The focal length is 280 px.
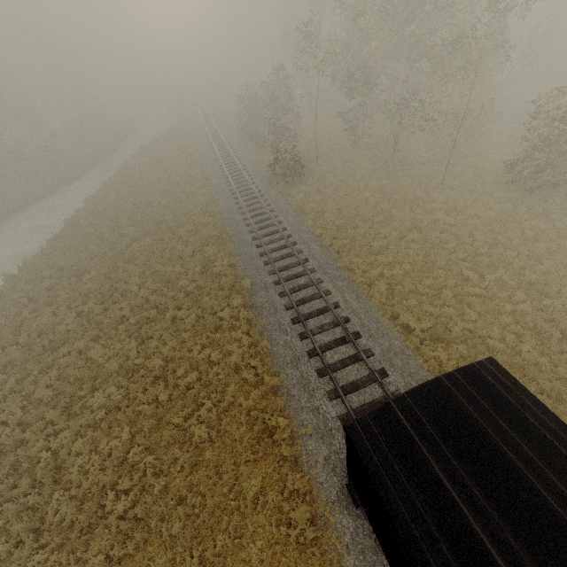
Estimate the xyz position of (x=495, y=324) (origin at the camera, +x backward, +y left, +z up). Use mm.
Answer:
(-12547, -9391, -1823)

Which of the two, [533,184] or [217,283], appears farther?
[533,184]

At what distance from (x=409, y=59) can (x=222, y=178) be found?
58.6 feet

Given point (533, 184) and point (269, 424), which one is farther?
point (533, 184)

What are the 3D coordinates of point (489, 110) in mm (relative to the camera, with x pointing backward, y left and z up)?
(-22312, -16211, 13632)

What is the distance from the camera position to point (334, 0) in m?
24.3

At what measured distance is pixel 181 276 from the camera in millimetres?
18562

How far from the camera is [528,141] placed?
17.0 m

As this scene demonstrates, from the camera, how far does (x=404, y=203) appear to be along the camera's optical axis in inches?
797

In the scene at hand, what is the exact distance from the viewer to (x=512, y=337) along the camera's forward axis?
11562 millimetres

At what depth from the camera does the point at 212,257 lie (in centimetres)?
1936

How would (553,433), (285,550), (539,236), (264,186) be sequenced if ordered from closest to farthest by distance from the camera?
(553,433) < (285,550) < (539,236) < (264,186)

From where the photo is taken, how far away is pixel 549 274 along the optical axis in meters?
14.0

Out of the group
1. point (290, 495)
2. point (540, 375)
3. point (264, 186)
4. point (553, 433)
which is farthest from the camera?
point (264, 186)

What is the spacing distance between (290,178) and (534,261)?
18699 mm

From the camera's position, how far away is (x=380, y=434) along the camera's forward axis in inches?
203

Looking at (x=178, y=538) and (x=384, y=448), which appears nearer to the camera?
(x=384, y=448)

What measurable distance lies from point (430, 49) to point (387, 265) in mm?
14350

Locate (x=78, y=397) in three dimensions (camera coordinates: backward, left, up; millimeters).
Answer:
(-13219, 9563, -5308)

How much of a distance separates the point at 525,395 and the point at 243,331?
434 inches

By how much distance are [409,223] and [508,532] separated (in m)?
16.8
